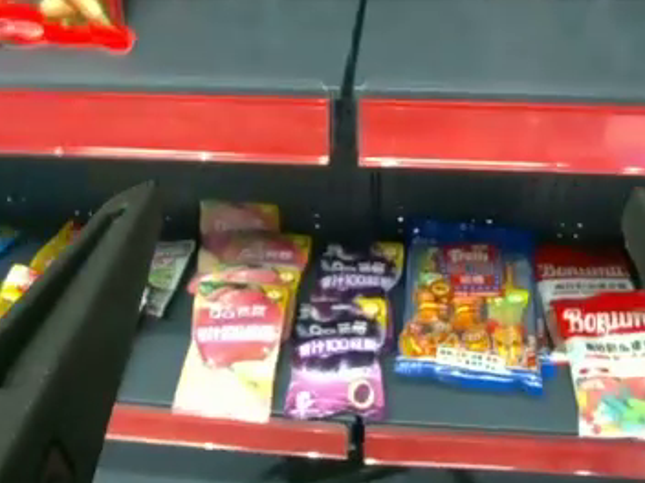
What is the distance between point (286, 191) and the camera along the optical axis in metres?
0.787

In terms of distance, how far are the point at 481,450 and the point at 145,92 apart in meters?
0.489

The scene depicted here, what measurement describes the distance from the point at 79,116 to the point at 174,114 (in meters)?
0.064

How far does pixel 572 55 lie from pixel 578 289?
40.4 centimetres

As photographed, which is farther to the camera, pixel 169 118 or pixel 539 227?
pixel 539 227

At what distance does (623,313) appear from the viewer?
0.654m

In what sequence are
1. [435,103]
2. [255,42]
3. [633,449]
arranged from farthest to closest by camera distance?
1. [633,449]
2. [255,42]
3. [435,103]

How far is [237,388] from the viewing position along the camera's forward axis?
0.662m

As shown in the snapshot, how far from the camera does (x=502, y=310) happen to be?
2.229 ft

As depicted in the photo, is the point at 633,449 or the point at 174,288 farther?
the point at 174,288

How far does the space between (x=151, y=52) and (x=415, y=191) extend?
16.84 inches

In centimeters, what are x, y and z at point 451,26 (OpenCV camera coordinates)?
(9.0, -14.9, 40.6)

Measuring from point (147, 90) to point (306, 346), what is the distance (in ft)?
1.294

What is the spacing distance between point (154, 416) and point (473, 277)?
39.9 centimetres

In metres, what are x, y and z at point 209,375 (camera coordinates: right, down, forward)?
(-0.125, 0.152, 0.673)

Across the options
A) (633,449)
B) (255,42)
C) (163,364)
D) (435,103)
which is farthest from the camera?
(163,364)

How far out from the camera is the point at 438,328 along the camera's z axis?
66.7cm

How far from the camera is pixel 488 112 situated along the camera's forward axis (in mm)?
339

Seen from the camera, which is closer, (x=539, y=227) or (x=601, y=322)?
(x=601, y=322)

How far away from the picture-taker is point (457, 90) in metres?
0.341

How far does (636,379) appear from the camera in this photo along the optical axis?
0.618 metres

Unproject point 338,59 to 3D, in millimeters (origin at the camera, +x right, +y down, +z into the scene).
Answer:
(11, -116, 380)

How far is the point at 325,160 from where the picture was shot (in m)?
0.364
